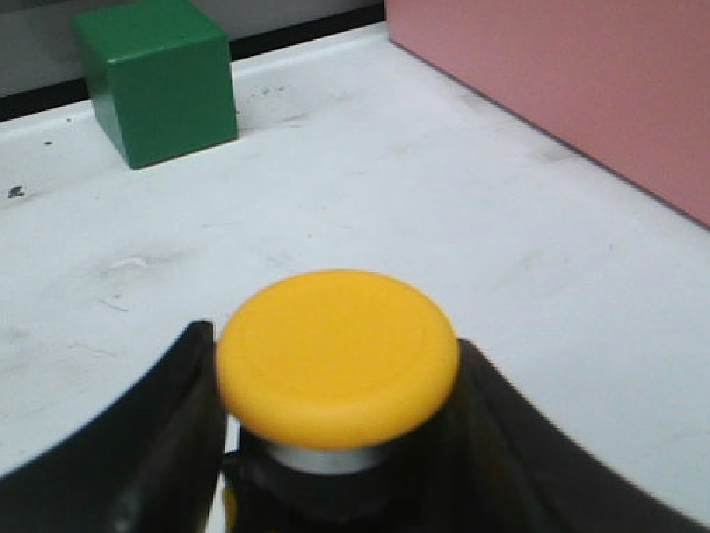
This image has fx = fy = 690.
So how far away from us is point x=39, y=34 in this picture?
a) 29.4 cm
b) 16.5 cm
a

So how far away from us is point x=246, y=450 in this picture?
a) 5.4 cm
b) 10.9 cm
b

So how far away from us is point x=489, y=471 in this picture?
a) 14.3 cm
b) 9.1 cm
b

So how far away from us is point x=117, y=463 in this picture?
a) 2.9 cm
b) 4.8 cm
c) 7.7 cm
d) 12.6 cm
c

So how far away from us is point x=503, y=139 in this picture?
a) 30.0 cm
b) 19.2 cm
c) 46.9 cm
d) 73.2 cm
a

